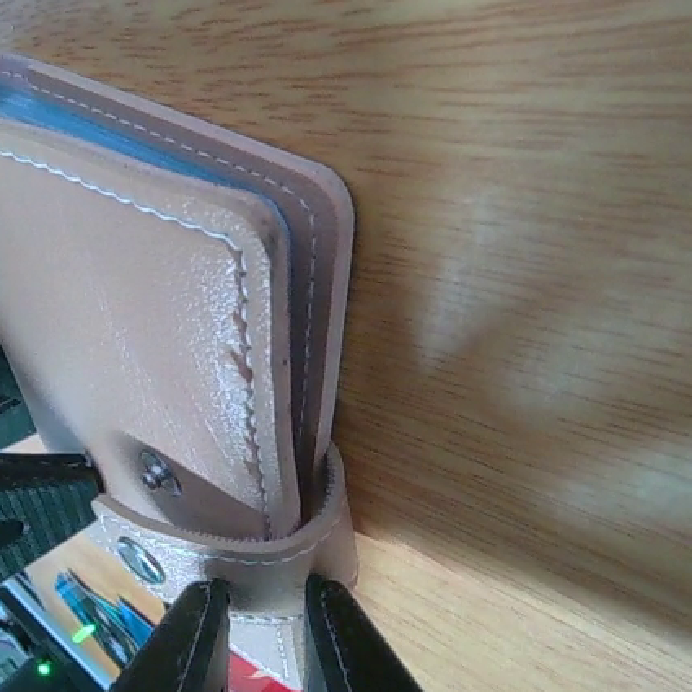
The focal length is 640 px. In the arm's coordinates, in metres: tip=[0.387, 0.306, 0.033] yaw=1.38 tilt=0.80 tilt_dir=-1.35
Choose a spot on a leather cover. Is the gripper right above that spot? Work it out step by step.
Leather cover: pixel (162, 284)
Where the gripper would land: (265, 613)
Gap right in the picture ≈ -0.015 m
Gap up in the picture ≈ 0.050 m
Picture right, in the arm's axes = (cos(yaw), sin(yaw)) = (cos(1.38), sin(1.38)) = (0.190, 0.982)
Picture up, in the arm's axes = (-sin(yaw), cos(yaw)) = (-0.982, 0.190)
Move = gap right × picture right + gap up × picture up = -0.015 × (0.190, 0.982) + 0.050 × (-0.982, 0.190) = (-0.052, -0.005) m
Target = tip + move = (0.387, 0.306) + (-0.052, -0.005) = (0.335, 0.301) m
Distance to move = √((-0.052)² + (-0.005)²) = 0.052 m
Lined up (within 0.02 m)? 0.052 ≥ 0.02, so no
